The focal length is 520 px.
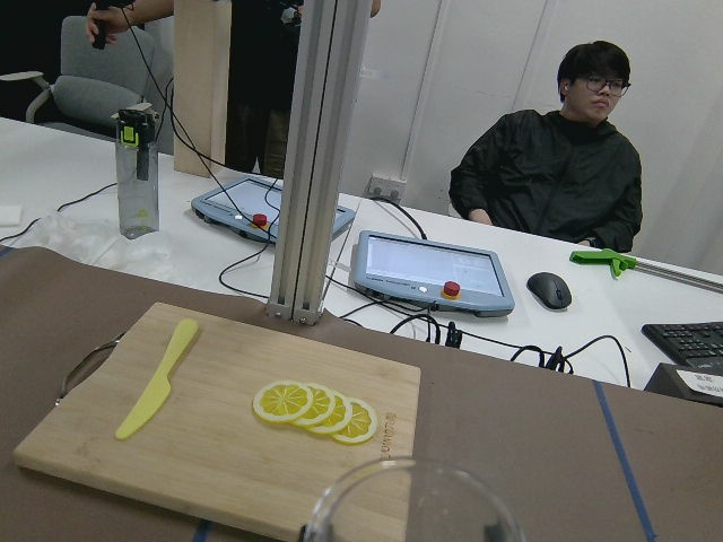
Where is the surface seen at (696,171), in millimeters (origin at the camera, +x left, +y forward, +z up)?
(-1534, 2397, 453)

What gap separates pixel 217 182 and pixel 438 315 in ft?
2.12

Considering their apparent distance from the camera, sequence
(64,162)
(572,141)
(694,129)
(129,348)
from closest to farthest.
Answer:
(129,348)
(64,162)
(572,141)
(694,129)

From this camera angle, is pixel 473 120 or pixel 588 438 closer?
pixel 588 438

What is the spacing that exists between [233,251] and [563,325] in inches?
25.36

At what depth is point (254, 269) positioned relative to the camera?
0.97m

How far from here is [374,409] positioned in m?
0.55

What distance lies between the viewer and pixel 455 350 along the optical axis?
0.68m

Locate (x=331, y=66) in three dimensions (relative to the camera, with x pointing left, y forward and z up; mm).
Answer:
(31, 515, 201)

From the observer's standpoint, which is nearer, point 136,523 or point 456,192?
point 136,523

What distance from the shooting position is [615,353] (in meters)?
0.93

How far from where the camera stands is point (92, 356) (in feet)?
1.82

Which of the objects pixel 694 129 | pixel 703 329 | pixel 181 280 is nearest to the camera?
pixel 181 280

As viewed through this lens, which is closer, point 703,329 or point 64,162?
point 703,329

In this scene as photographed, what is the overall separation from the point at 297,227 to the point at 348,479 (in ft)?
0.99

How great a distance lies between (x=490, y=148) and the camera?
1733mm

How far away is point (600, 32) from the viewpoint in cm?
220.5

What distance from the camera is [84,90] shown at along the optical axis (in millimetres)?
2270

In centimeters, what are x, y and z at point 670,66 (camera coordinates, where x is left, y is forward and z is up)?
(-132.0, 223.3, 87.3)

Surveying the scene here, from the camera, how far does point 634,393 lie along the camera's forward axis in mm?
673

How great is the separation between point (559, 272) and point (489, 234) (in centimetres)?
19.5

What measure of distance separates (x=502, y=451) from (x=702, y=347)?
63.9cm

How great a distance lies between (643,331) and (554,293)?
7.13 inches
